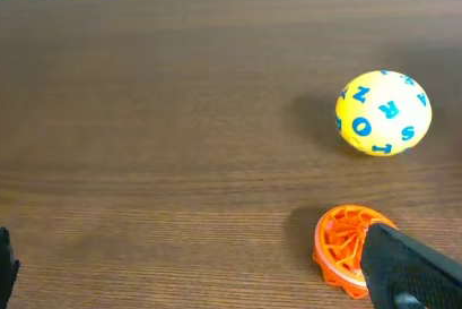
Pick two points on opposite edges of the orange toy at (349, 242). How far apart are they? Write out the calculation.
Physical size ≈ 5.2 cm
Opposite edges: (331, 285), (364, 207)
Size in pixels = √((364 - 331)² + (285 - 207)²) = 85 px
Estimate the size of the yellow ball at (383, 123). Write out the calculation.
Physical size ≈ 6.3 cm
Opposite edges: (383, 70), (383, 155)
Size in pixels = 155 - 70 = 85 px
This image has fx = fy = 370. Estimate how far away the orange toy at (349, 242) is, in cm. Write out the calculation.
Depth = focal length · physical size / size in pixels = 370 · 5.2 / 85 = 22.6 cm
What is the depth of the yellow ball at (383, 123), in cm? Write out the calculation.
Depth = focal length · physical size / size in pixels = 370 · 6.3 / 85 = 27.4 cm
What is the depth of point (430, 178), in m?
0.272
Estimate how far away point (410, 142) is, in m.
0.264
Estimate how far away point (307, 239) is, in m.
0.247
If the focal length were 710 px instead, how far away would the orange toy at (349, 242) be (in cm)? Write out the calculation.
Depth = focal length · physical size / size in pixels = 710 · 5.2 / 85 = 43.4 cm
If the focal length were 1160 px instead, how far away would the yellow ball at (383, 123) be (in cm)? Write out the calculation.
Depth = focal length · physical size / size in pixels = 1160 · 6.3 / 85 = 86.0 cm
